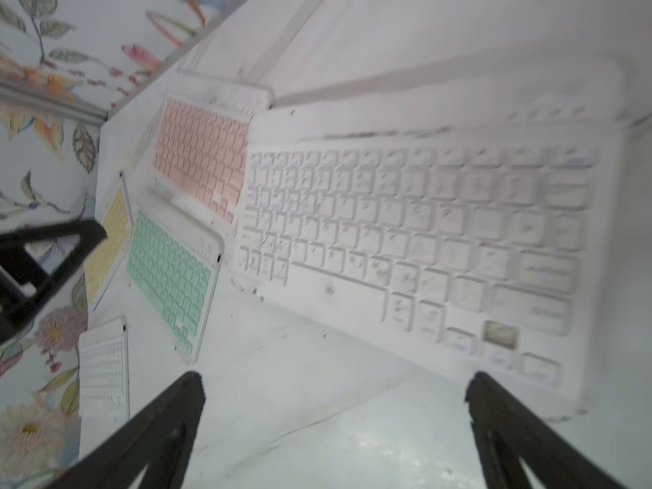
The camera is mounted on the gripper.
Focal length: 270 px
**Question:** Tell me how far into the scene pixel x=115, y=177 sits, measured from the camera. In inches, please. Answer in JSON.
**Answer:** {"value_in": 21.0}

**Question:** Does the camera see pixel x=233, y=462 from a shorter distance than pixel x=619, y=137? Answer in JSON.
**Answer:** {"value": false}

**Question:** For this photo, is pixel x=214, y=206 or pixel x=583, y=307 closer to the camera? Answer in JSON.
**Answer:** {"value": "pixel x=583, y=307"}

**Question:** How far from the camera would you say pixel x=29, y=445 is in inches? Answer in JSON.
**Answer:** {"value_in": 23.0}

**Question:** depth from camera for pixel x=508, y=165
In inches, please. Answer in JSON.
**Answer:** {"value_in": 5.3}

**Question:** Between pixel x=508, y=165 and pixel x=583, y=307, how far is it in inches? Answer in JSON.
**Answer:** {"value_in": 2.7}

